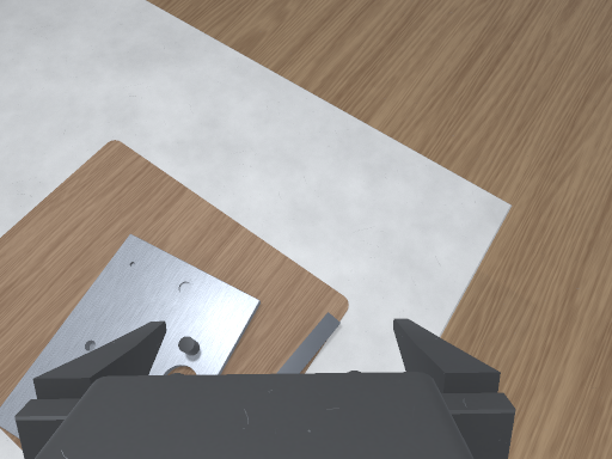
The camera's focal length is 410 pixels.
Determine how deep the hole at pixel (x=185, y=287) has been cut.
Around 4 millimetres
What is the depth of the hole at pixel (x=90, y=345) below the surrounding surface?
Around 10 millimetres
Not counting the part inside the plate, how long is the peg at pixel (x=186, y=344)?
Around 24 millimetres
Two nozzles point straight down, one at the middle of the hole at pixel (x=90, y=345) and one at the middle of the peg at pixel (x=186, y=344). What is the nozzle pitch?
Around 96 millimetres
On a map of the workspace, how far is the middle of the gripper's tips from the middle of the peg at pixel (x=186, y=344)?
Around 95 millimetres
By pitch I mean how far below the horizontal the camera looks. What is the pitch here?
Around 66 deg
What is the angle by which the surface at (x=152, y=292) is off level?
Around 0 deg
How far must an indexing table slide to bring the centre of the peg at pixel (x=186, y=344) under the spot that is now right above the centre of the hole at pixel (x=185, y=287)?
Around 60 millimetres
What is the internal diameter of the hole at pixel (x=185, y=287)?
Around 13 millimetres
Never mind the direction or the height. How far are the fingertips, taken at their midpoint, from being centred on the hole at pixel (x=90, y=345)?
Around 189 millimetres
